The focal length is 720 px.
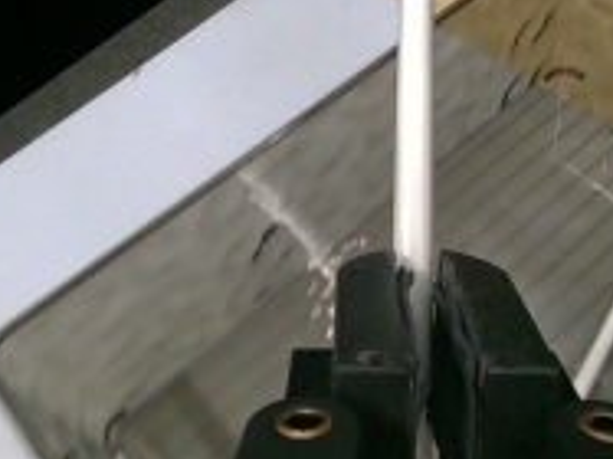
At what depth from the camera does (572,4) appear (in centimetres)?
29.1

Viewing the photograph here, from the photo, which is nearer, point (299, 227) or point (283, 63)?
point (299, 227)

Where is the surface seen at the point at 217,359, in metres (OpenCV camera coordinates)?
(-0.034, 0.050, 0.274)

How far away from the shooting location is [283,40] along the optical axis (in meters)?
0.365

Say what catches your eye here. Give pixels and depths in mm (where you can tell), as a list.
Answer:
- chopstick (411, 109)
- bin (145, 355): 258 mm

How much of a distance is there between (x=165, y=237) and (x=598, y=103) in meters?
0.196

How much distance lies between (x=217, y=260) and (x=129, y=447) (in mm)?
78

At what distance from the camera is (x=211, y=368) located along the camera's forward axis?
27.3 centimetres

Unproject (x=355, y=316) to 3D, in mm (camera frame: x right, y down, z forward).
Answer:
(6, 10, 85)

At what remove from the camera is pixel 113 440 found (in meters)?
0.261

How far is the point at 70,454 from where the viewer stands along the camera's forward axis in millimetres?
212

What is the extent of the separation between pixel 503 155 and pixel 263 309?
11.9cm

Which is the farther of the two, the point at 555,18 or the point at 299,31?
the point at 299,31

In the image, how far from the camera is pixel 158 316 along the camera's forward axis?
250 millimetres

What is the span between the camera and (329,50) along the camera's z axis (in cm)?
35.6

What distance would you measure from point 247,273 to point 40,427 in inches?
3.66

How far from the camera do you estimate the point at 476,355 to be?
76mm

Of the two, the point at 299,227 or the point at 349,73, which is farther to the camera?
the point at 349,73
